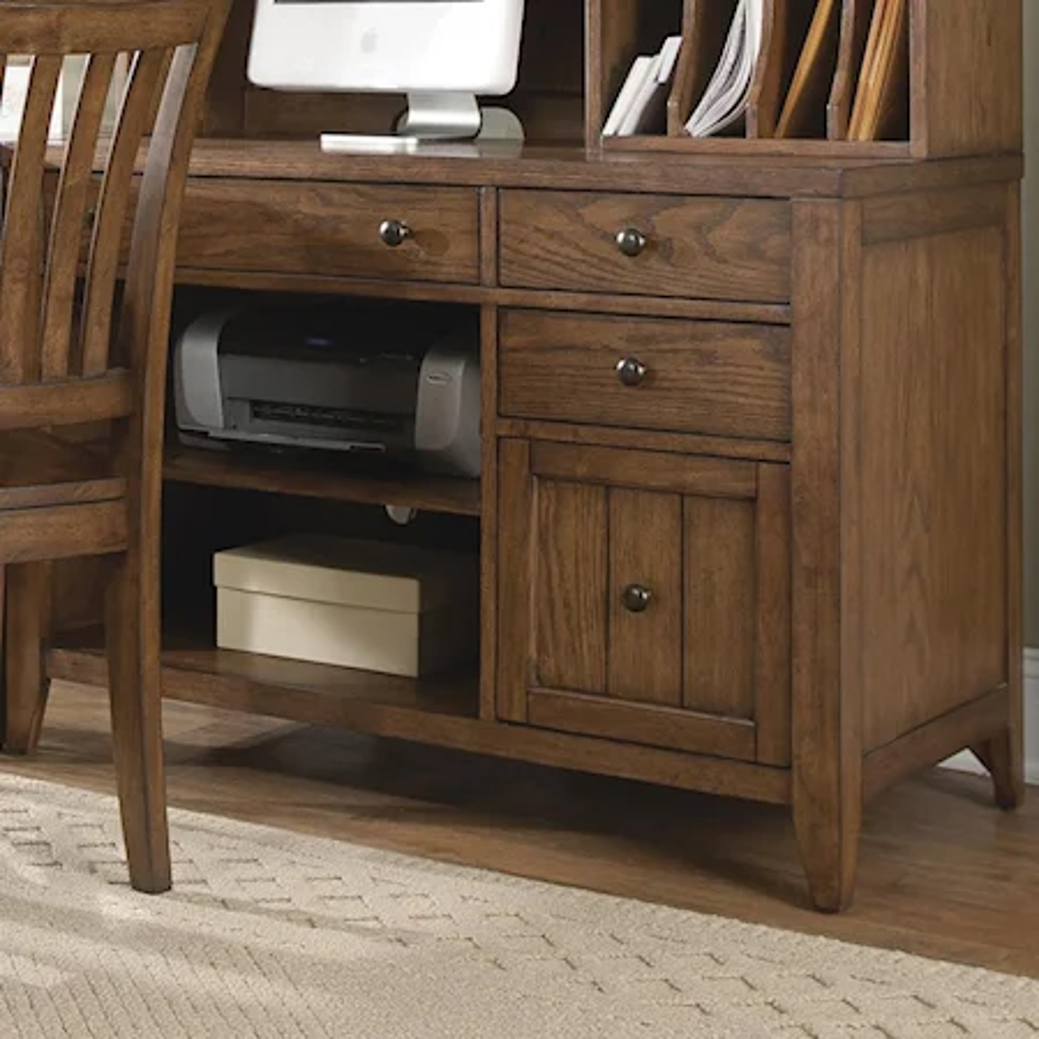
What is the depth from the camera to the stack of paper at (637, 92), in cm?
417.2
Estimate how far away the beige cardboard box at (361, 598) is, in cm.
452.8
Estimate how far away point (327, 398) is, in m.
4.334
